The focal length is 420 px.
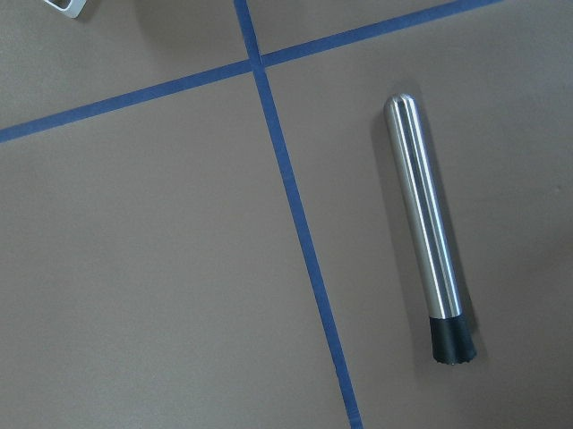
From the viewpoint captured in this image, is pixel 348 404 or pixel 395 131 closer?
pixel 395 131

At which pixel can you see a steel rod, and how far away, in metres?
(428, 231), 0.320 metres

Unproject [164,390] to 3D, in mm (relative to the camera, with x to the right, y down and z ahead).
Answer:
(-101, 144, 344)

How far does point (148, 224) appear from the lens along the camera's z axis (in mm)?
336

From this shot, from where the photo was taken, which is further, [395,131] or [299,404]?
[299,404]

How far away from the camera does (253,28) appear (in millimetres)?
327

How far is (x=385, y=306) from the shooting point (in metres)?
0.339

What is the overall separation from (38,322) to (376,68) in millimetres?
343

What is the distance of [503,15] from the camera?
32.5 cm

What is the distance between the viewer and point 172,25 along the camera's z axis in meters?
0.327

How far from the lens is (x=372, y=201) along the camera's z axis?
1.097ft

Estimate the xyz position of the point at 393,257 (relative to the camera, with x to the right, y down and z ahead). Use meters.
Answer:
(0.086, 0.033, 0.337)

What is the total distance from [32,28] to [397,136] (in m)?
0.299

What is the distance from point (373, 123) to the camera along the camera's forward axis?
1.085ft

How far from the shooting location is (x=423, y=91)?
32.9 centimetres

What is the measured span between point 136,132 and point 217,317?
16.3cm

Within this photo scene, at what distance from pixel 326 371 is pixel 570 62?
0.315 meters
